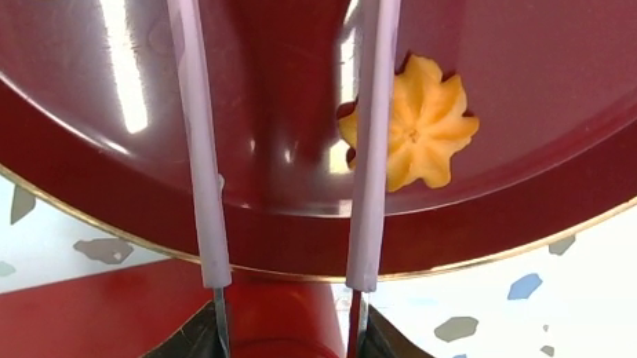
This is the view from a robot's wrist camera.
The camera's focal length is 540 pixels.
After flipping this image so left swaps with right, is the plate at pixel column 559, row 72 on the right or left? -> Left
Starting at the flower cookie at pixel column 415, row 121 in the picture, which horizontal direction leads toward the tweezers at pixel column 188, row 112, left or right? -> Left
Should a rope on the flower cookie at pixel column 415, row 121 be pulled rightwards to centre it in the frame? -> No
